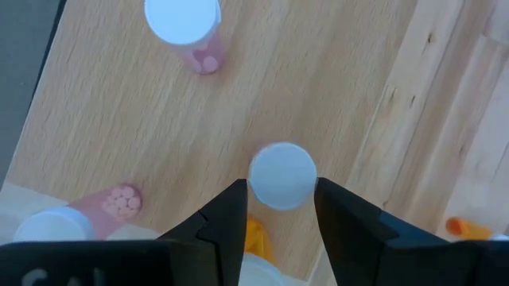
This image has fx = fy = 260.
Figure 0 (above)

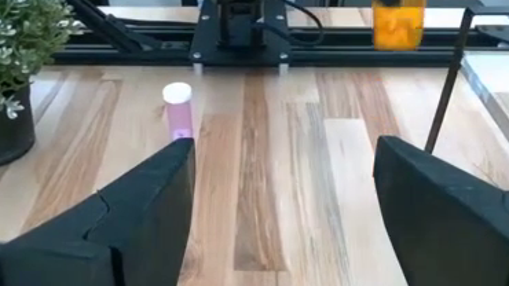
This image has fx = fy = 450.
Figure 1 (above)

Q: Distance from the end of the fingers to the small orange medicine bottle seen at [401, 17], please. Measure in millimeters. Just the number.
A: 286
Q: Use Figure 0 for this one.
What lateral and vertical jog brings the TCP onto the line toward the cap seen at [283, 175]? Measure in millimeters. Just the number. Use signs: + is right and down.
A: 0, -10
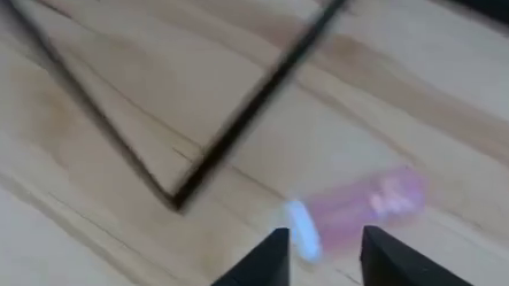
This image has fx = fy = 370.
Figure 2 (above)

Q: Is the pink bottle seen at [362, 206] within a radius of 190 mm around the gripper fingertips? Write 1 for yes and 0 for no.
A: 1
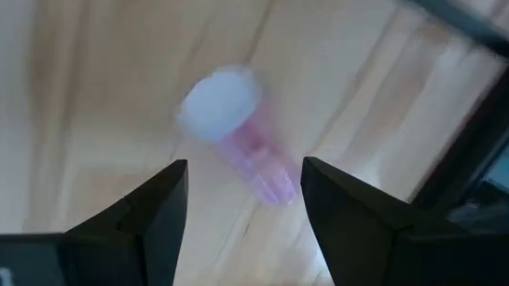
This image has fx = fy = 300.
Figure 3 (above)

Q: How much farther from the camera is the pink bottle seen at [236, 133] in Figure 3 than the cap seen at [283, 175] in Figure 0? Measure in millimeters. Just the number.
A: 28
